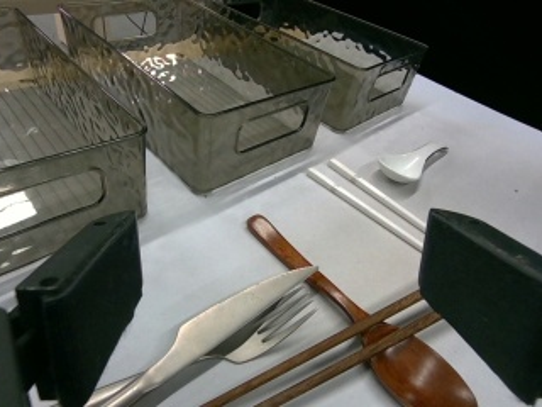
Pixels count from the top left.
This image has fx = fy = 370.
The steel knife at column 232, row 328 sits 20.9 cm from the camera.
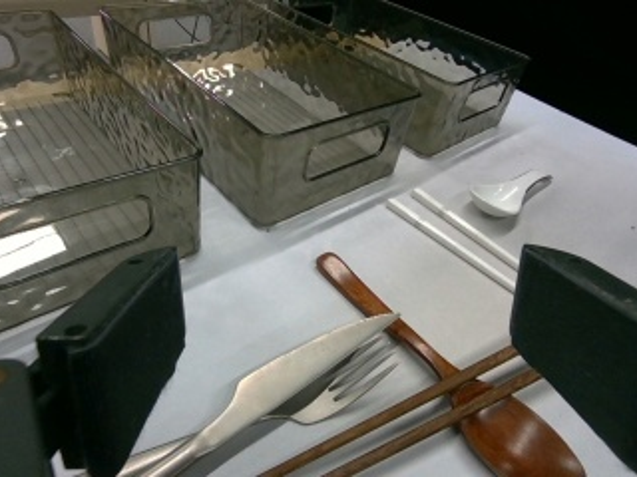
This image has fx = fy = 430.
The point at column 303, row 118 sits 43.9 cm from the camera.
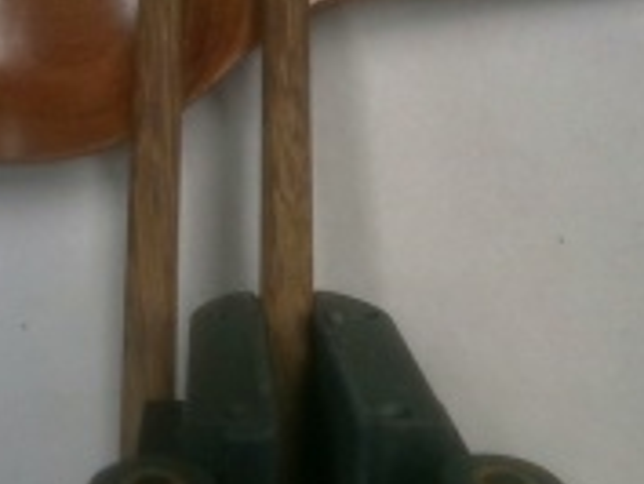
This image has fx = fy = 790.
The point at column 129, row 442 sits 10.7 cm from the camera.
